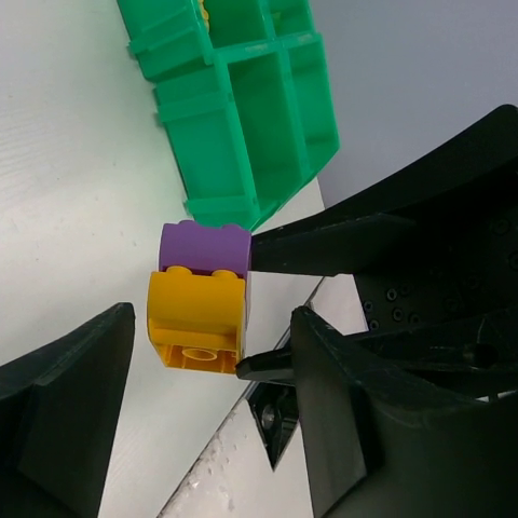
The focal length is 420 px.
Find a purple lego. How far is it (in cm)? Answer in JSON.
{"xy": [202, 248], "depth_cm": 14.4}
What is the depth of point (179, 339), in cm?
14.3
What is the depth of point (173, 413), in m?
0.389
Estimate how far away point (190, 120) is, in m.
0.367
